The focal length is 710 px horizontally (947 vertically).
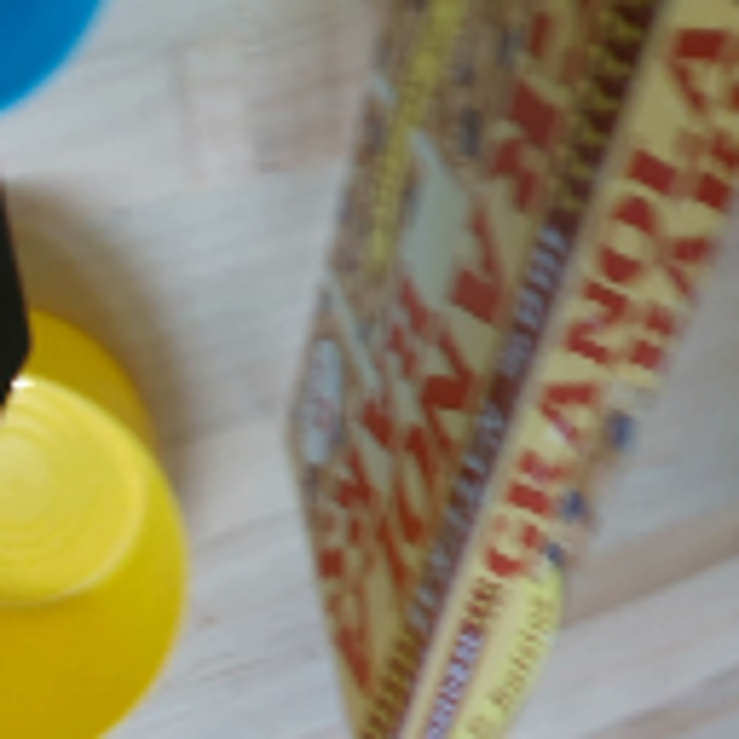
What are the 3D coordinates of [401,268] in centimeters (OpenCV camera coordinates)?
(0.9, -2.2, 20.6)

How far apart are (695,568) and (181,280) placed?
0.993 ft

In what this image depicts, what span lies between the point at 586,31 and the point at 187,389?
175 millimetres

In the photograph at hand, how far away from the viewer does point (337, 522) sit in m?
0.230

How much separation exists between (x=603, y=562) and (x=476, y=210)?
0.242 m

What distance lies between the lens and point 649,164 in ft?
0.458

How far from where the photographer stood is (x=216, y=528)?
296 millimetres

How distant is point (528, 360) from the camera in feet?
0.503

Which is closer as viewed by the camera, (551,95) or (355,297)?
(551,95)

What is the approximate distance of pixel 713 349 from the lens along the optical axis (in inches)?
13.16

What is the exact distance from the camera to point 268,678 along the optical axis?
1.106 feet

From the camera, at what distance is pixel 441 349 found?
7.22 inches

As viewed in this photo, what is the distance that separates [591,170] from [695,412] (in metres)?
0.239

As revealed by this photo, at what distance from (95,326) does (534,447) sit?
0.161 metres

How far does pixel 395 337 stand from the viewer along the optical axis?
0.206 meters

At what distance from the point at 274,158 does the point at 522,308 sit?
11.9 centimetres

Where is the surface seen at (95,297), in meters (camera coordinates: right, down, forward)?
(-0.094, -0.018, 0.244)

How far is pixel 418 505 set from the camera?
187mm

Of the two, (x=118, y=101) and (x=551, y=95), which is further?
(x=118, y=101)

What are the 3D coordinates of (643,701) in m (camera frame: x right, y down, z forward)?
(0.163, 0.149, 0.430)
